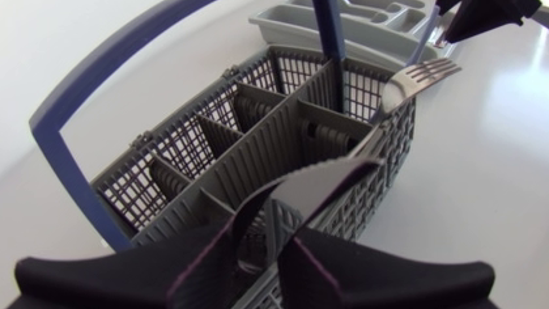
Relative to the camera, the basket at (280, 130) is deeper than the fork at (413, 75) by 42 millimetres.
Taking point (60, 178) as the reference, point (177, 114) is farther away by 132 millimetres.
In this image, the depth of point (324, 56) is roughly 243 millimetres.
